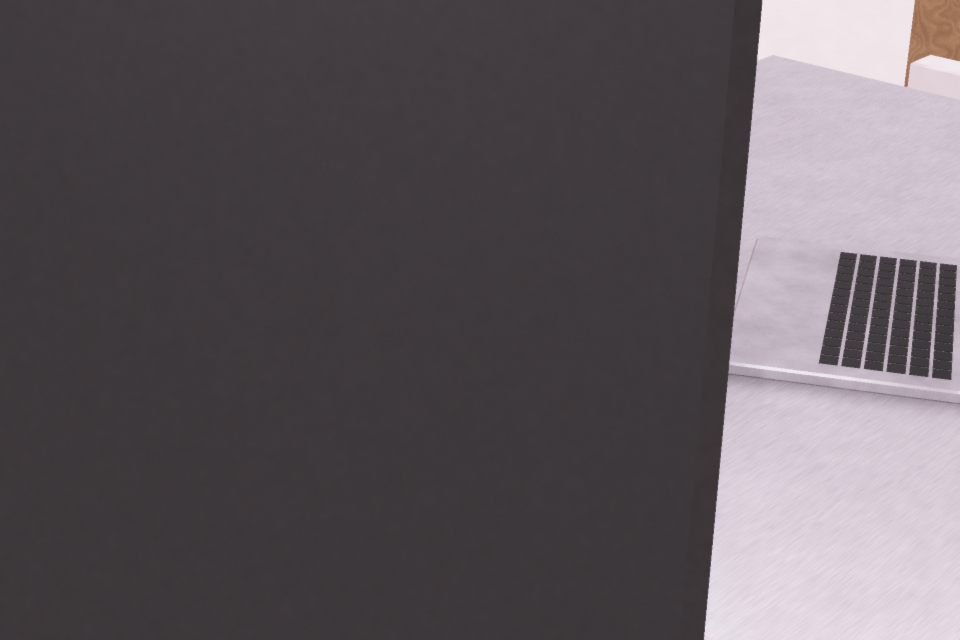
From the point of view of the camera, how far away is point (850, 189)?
6.877 ft

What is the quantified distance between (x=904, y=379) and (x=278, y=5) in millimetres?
890

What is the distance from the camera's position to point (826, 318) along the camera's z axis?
1.748m

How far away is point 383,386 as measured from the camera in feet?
3.036

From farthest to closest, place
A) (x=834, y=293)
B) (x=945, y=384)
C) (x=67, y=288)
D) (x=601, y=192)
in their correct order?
(x=834, y=293) > (x=945, y=384) > (x=67, y=288) > (x=601, y=192)

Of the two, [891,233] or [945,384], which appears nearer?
[945,384]

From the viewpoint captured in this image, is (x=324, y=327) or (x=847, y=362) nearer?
(x=324, y=327)

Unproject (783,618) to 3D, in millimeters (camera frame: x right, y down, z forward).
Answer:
(205, 202, 1315)

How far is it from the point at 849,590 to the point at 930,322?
460 millimetres

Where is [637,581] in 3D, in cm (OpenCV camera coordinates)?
(6.9, 11.5, 85.6)

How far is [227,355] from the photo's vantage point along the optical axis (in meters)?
0.995

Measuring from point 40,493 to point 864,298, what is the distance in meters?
0.896

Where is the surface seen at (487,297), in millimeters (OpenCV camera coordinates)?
(3, -10, 863)

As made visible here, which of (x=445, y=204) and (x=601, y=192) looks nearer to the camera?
(x=601, y=192)

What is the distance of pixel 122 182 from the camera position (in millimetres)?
1009

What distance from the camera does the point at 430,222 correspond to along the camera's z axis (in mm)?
872

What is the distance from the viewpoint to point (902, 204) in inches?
81.04

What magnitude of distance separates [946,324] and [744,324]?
183 mm

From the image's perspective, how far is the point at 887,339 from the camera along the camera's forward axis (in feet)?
5.611

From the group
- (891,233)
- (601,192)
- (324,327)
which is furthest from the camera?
(891,233)

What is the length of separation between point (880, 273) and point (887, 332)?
138 millimetres

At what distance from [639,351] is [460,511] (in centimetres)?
14.8

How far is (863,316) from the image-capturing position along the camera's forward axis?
5.749 feet
